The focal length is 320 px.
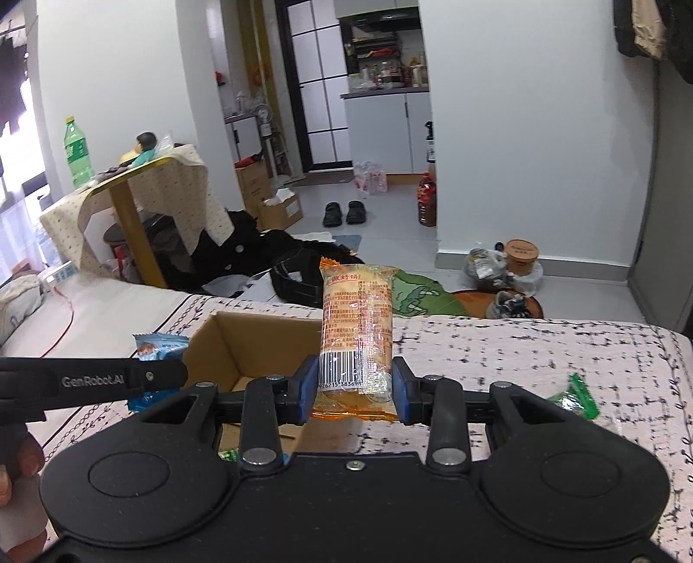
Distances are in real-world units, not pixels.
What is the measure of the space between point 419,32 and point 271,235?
7.103 ft

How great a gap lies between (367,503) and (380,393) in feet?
0.264

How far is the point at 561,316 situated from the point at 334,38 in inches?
112.20

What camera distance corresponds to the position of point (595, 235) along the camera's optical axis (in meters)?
1.057

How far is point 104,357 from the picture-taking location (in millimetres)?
434

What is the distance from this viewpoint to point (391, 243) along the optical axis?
64.43 inches

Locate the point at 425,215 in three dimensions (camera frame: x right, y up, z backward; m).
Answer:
(0.371, 0.378, -1.684)

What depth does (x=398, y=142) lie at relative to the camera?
88.80 inches

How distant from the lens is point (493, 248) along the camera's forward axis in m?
1.266

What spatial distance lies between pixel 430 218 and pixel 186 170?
1219 mm

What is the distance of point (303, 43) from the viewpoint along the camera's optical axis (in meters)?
2.405

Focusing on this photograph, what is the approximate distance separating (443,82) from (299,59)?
89.28 inches

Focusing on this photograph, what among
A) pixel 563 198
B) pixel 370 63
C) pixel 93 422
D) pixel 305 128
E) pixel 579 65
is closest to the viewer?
pixel 93 422

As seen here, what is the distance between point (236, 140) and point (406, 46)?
1641 mm

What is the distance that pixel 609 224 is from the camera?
100.4 cm

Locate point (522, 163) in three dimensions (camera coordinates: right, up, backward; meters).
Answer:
(0.626, 0.456, -1.036)

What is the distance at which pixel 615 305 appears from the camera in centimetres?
98.8

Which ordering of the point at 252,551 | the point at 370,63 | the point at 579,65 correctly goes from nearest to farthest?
the point at 252,551 < the point at 579,65 < the point at 370,63

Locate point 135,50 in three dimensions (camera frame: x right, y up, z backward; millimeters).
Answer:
(-1177, 1255, -1063)

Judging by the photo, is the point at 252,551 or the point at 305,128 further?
the point at 305,128

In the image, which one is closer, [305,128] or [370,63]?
[370,63]

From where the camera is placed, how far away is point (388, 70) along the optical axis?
211.2cm

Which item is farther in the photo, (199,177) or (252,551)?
(199,177)
